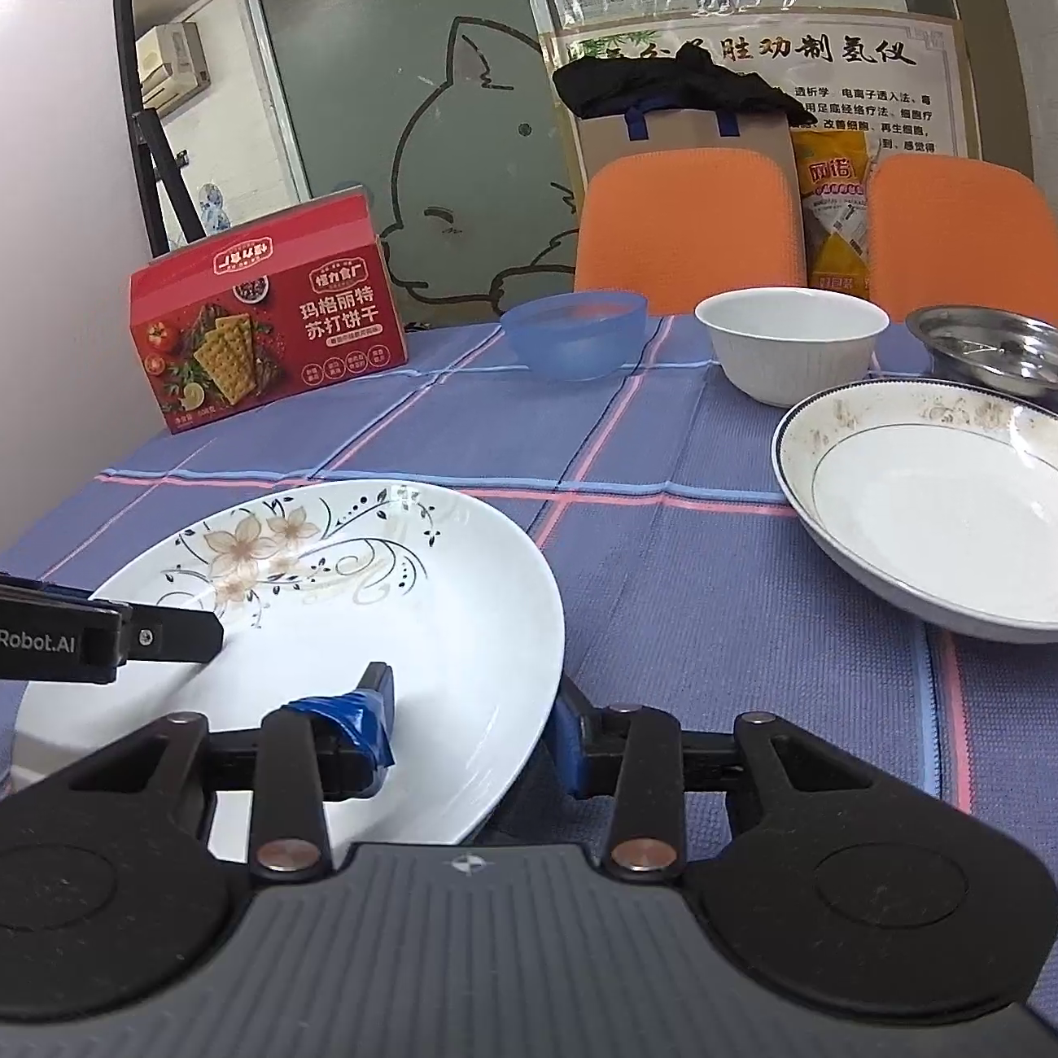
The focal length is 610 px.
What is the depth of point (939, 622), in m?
0.14
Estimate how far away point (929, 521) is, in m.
0.19
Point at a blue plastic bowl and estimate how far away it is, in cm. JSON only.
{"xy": [584, 336], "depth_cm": 35.3}
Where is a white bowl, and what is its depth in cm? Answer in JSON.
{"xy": [783, 343], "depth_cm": 25.9}
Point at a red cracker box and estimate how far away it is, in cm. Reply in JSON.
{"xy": [277, 306], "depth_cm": 46.1}
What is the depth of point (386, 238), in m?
1.57
